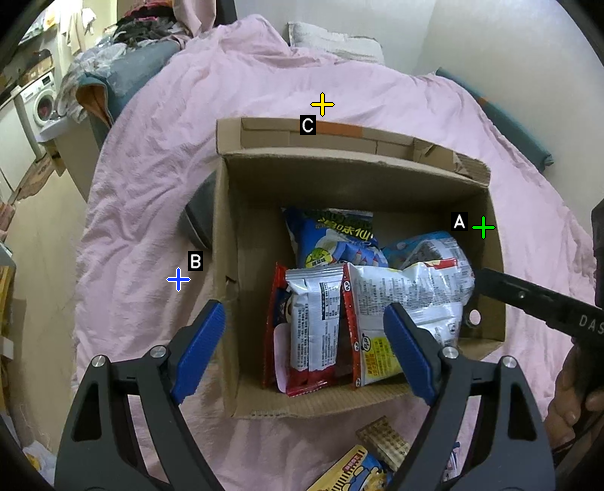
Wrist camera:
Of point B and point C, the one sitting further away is point C.
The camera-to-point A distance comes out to 0.212 m.
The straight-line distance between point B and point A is 0.358 m.
